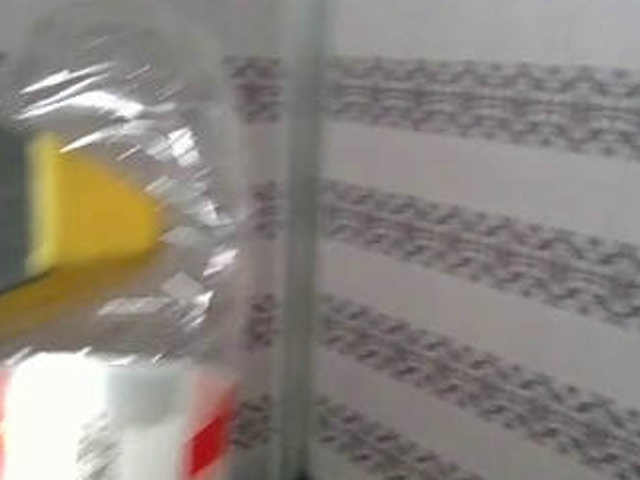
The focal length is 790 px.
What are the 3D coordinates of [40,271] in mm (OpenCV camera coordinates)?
(-68, 8, 188)

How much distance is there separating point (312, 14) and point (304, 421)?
486mm

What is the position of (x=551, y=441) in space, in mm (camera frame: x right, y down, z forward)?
(213, 186, 713)

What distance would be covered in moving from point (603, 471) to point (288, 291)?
1.363 ft

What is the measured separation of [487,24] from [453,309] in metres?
0.270

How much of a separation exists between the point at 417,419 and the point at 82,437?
2.293ft

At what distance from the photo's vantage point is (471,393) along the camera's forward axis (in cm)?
78.2

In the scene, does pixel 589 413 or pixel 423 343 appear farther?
pixel 423 343

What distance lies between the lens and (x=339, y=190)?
89.7 cm

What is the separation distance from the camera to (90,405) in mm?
182

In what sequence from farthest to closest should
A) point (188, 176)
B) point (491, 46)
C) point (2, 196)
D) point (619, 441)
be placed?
point (491, 46) → point (619, 441) → point (188, 176) → point (2, 196)

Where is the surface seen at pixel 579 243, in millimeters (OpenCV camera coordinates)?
(220, 4, 675)

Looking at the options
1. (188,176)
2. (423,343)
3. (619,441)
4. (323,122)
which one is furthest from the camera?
(323,122)

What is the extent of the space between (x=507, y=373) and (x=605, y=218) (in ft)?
0.591

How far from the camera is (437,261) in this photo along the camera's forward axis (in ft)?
2.623

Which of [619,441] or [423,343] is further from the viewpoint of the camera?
[423,343]

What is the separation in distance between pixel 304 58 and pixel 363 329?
1.010 ft

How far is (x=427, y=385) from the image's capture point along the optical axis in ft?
2.714

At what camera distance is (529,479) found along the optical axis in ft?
2.419

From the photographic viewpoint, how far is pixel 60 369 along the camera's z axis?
0.185 metres

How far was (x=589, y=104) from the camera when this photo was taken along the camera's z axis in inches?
25.77

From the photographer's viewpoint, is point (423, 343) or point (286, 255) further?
point (286, 255)

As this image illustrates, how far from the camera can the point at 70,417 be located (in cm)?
18.1
